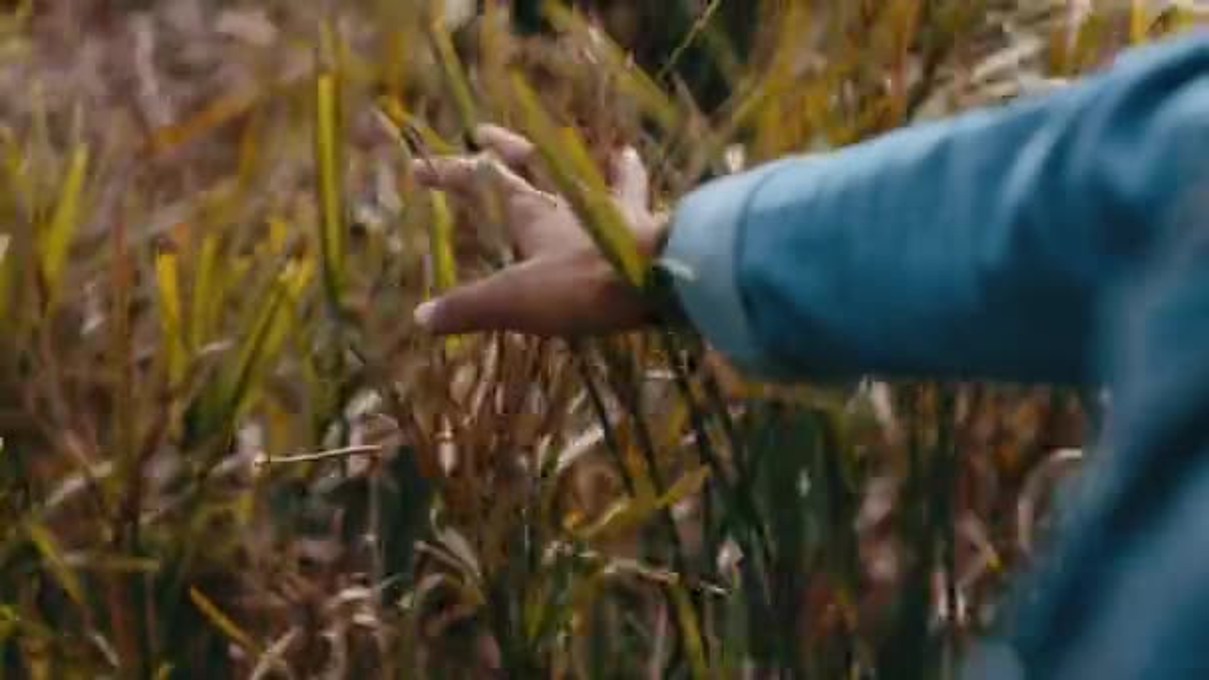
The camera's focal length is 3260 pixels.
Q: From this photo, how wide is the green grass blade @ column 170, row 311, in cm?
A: 1.4 cm
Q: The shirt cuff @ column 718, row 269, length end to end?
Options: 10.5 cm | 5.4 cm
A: 10.5 cm
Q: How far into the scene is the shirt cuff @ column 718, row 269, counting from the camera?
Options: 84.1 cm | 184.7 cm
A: 184.7 cm
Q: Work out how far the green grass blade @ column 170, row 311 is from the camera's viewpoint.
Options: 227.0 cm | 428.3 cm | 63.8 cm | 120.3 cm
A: 227.0 cm
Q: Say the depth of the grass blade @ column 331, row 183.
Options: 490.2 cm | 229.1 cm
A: 229.1 cm
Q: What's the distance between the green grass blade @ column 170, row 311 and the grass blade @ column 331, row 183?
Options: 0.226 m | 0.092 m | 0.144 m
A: 0.144 m
